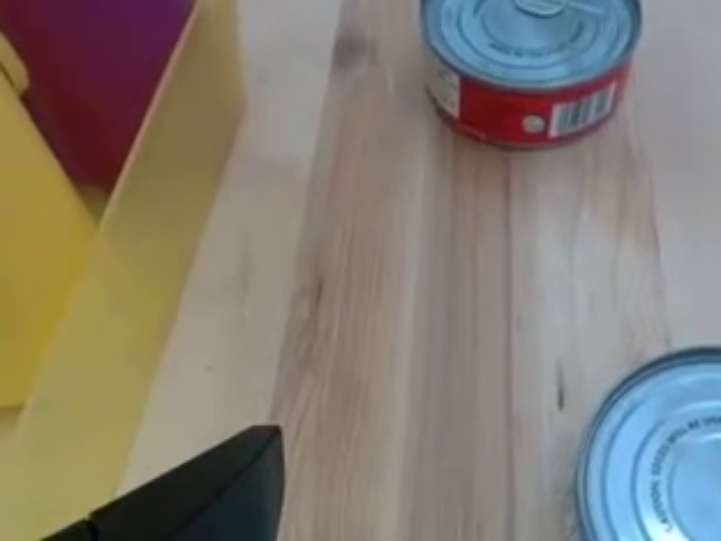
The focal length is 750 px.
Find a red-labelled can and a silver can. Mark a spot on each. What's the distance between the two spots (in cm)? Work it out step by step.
Red-labelled can: pixel (532, 8), depth ≈ 29.2 cm
Silver can: pixel (655, 528), depth ≈ 19.1 cm
Offset across the image ≈ 17.7 cm
Depth offset = 29.2 - 19.1 = 10.1 cm
Distance = √(offset across the image² + depth offset²) = √(17.7² + 10.1²) = 20.4 cm
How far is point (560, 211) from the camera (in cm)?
28.0
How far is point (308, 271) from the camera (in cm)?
26.9
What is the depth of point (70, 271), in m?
0.224
